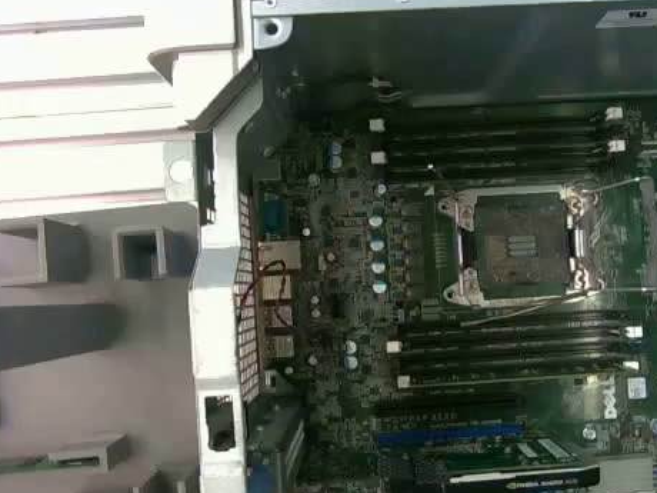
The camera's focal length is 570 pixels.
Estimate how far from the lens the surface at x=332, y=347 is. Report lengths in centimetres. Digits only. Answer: 35.4
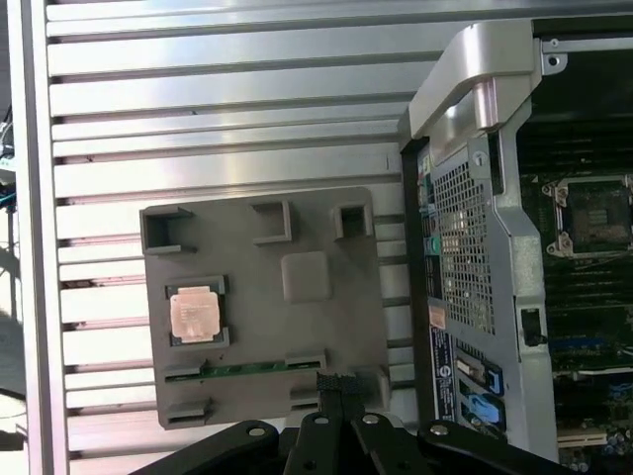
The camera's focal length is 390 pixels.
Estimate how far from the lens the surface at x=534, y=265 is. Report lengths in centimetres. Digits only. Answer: 20.8
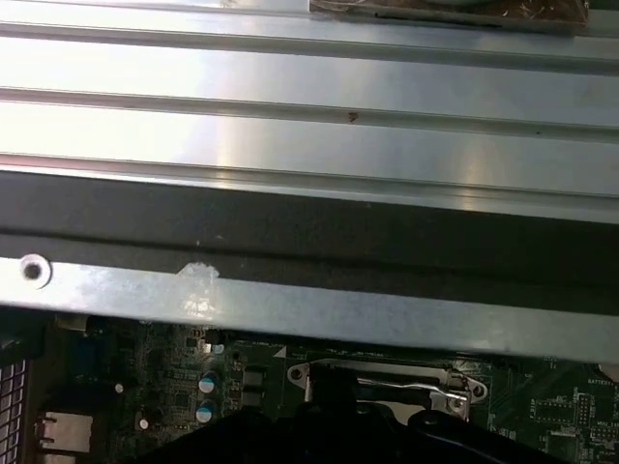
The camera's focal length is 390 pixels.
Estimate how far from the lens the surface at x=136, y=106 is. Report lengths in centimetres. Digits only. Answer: 22.8
